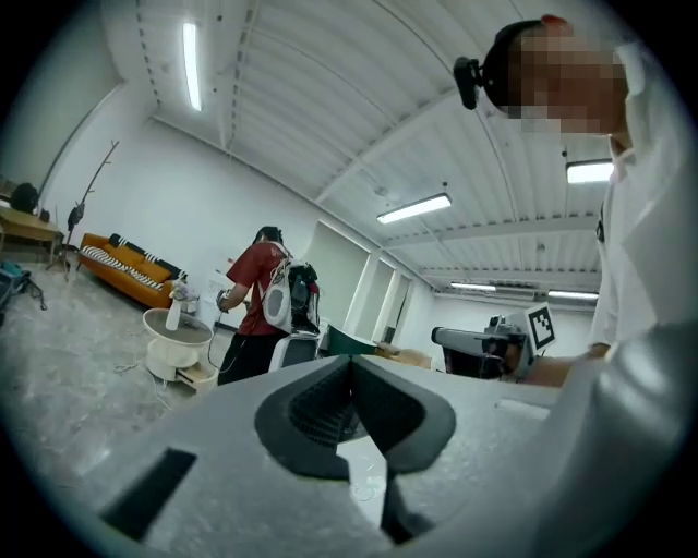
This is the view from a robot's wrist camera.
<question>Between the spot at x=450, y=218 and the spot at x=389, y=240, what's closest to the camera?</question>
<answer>The spot at x=450, y=218 is closer.</answer>
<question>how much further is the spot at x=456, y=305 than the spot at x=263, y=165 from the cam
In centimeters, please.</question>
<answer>Depth difference is 249 cm.</answer>
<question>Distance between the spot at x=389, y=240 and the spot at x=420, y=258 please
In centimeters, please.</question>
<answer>Roughly 114 cm.</answer>
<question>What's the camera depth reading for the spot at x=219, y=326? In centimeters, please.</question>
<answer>I'd say 222 cm.</answer>
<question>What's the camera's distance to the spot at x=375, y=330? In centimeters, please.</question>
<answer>Its depth is about 438 cm.</answer>
